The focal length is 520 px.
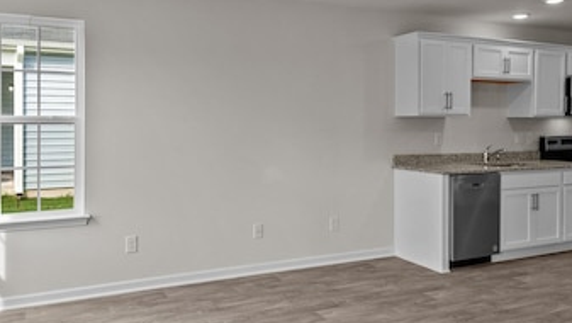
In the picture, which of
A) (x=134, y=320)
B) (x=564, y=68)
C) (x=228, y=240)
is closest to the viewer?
(x=134, y=320)

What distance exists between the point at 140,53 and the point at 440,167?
3058 millimetres

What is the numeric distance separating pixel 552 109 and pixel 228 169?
376 cm

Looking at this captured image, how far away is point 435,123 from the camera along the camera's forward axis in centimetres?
560

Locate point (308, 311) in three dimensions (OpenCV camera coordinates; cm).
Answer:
(14, 105, 376)

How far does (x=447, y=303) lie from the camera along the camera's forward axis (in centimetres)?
404

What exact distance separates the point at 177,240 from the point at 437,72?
2914mm

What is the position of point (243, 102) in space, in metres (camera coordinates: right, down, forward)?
(-0.38, -0.51, 4.49)

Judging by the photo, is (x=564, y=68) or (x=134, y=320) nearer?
(x=134, y=320)

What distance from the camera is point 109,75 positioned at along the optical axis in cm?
387

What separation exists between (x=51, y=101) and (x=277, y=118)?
6.28 ft

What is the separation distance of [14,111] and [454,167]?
3944mm

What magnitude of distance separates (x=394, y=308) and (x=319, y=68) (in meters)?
2.19

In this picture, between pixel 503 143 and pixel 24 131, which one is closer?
pixel 24 131

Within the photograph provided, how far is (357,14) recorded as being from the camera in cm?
504

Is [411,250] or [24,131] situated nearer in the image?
[24,131]

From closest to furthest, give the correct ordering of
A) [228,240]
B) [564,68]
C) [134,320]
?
[134,320], [228,240], [564,68]

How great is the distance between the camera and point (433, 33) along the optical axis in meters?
5.19

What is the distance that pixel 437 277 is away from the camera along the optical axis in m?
4.69

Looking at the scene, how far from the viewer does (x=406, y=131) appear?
5.41 meters

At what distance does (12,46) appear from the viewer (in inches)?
143

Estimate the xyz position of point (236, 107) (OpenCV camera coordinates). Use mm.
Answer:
(-434, -466, 4465)

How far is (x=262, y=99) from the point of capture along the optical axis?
4583mm
